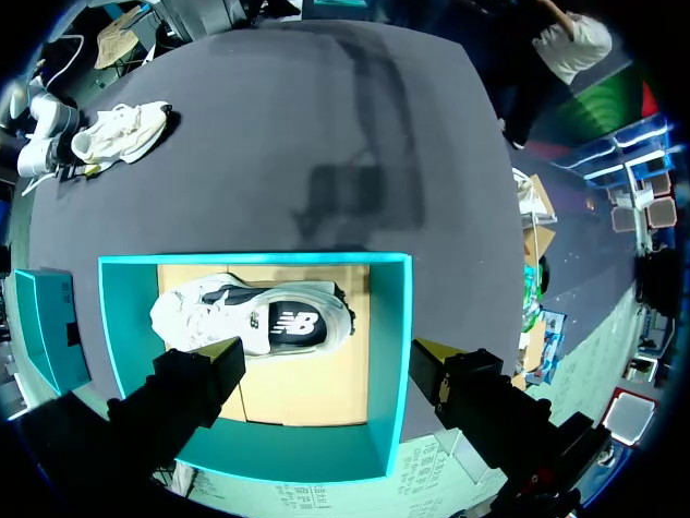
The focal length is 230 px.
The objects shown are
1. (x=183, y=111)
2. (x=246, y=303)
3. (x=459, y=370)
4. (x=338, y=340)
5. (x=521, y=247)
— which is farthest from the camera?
(x=521, y=247)

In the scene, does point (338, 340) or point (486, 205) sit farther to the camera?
point (486, 205)

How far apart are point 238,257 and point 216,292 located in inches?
4.04

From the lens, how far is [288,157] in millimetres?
331

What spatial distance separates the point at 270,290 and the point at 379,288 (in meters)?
0.135

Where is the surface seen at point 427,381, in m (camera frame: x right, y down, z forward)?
(0.037, 0.053, 0.087)

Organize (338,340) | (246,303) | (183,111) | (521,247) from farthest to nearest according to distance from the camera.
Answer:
(521,247)
(183,111)
(338,340)
(246,303)

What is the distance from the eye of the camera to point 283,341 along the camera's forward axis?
0.263m

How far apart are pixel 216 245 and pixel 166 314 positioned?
13.2 cm

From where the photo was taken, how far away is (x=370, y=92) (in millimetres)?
349

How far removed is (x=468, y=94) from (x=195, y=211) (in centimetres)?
61.6

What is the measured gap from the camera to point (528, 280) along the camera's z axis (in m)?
0.751

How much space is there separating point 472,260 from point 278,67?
527mm

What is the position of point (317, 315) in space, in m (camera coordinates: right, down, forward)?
(-0.034, 0.071, 0.283)

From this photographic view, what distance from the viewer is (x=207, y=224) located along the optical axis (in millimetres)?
314

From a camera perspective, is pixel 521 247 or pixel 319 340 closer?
pixel 319 340

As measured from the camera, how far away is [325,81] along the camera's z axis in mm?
340

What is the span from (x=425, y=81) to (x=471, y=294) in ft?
1.466

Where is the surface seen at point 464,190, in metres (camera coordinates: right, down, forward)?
(0.218, -0.124, 0.366)

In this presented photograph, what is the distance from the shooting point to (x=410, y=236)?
1.150ft

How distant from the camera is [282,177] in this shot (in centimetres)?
33.0

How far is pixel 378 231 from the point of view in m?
0.345

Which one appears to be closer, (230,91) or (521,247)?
(230,91)
